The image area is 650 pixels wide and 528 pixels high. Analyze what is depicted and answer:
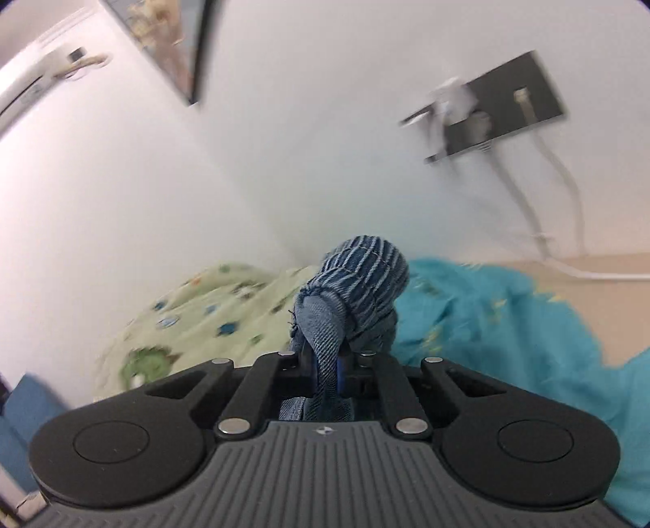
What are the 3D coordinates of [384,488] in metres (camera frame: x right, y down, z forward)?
(0.010, 0.039, 0.041)

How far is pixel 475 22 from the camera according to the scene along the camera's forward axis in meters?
0.239

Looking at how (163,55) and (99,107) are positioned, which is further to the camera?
(99,107)

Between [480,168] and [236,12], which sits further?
[236,12]

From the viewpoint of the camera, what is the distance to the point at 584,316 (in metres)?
0.226

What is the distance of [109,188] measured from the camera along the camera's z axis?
100.3 centimetres

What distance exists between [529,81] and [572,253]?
0.837 ft

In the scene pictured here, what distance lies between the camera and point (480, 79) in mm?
294

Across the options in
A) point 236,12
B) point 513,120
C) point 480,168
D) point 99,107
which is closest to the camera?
point 513,120

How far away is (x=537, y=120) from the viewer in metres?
0.275

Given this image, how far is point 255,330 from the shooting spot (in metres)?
0.644

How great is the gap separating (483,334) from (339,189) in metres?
0.498

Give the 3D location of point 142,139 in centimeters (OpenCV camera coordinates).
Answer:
(-79.1, -53.4, 106.0)

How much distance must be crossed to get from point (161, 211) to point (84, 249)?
38.1 centimetres

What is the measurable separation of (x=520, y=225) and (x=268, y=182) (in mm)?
762

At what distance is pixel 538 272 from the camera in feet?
1.141

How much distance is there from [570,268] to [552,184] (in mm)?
115

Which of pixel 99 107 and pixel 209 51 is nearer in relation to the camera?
pixel 209 51

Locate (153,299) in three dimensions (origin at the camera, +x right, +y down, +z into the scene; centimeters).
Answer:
(-68.9, 14.6, 107.5)

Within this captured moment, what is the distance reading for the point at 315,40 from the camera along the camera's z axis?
420 millimetres

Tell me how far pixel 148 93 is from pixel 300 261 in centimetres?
106.7

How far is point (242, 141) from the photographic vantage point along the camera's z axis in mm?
871

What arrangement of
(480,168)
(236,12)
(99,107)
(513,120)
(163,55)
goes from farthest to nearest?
(99,107) > (163,55) > (236,12) > (480,168) > (513,120)
